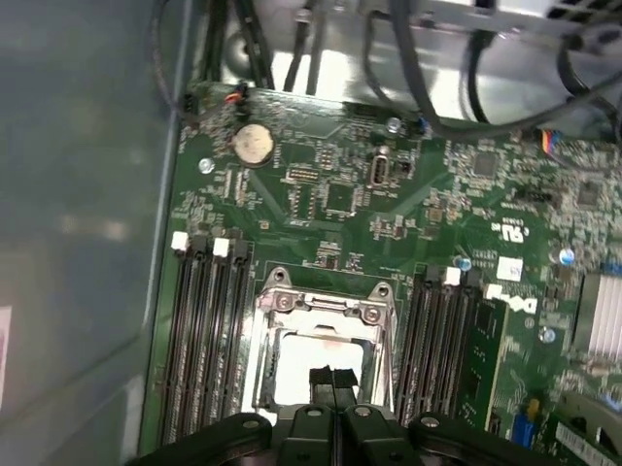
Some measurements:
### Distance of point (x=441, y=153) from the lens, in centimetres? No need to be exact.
21 centimetres.

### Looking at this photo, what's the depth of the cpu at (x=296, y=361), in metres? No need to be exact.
Estimated at 0.20 metres.

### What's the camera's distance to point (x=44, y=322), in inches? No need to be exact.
The camera is 5 inches from point (x=44, y=322).

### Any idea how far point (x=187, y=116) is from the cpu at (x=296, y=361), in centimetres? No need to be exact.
I get 14 centimetres.

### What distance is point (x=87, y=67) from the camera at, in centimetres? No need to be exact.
Estimated at 12 centimetres.

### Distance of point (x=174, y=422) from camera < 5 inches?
Nope

